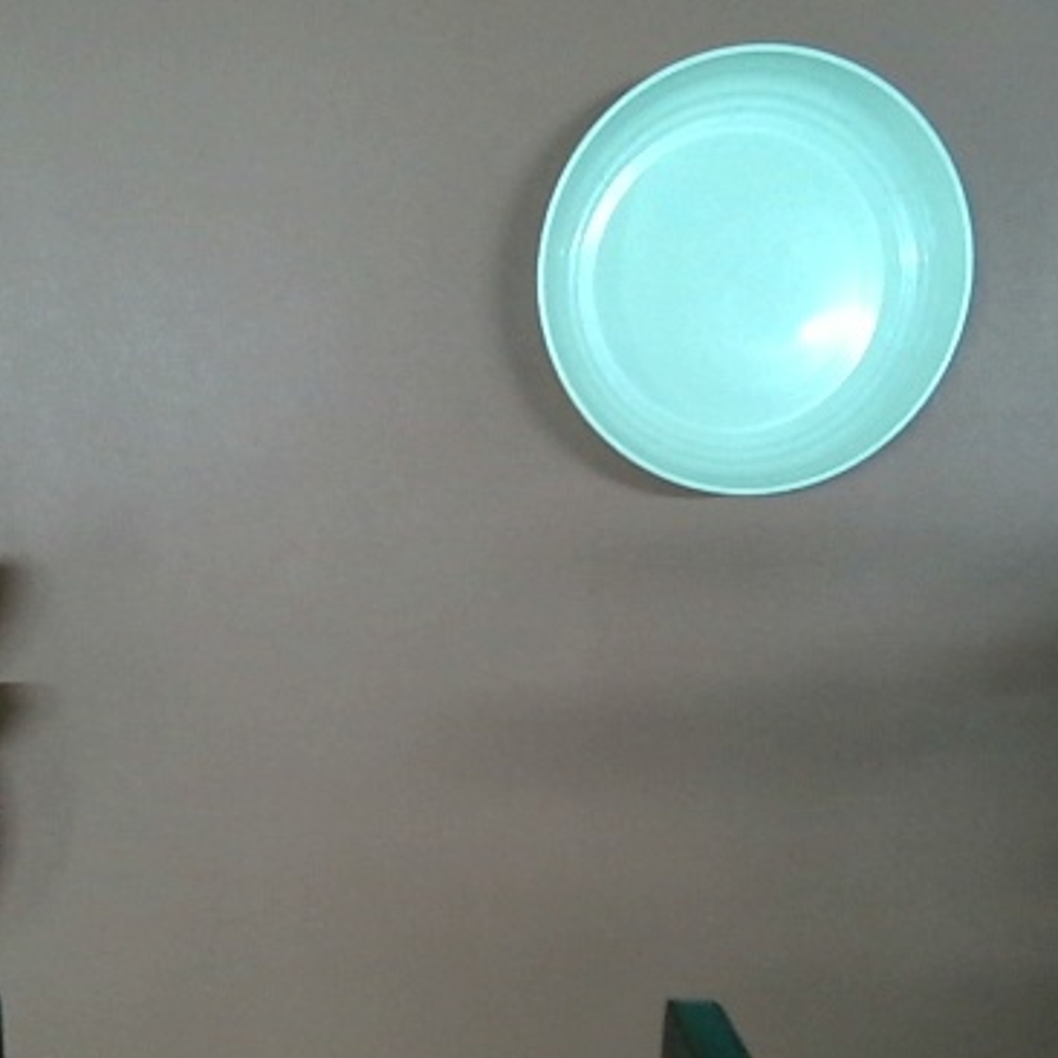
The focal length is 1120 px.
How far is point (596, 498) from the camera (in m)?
0.55
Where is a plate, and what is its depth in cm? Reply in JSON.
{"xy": [758, 235], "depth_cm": 52.4}
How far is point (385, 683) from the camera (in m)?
0.57
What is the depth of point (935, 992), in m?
0.59
